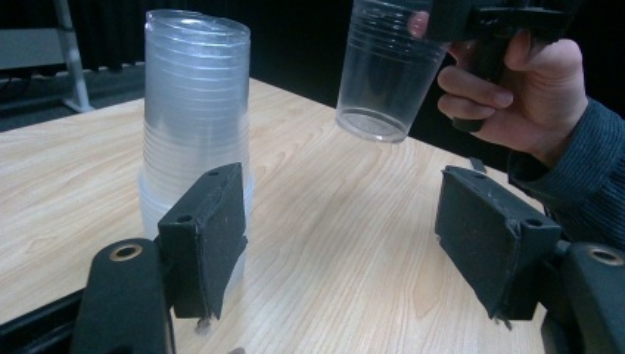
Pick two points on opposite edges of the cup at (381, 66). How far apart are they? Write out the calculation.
True span ≈ 5.4 cm
Edge pixels: (344, 61), (434, 75)
Span in pixels = sqrt((434 - 344)^2 + (75 - 61)^2) = 91 px
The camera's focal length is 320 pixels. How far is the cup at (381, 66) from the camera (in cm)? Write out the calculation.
Depth = focal length * true span / span in pixels = 320 * 5.4 / 91 = 19.0 cm
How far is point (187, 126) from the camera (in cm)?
16.2
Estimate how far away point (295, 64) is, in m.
1.222
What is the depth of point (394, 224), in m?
0.356
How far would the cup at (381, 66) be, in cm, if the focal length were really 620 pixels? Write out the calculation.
Depth = focal length * true span / span in pixels = 620 * 5.4 / 91 = 36.8 cm
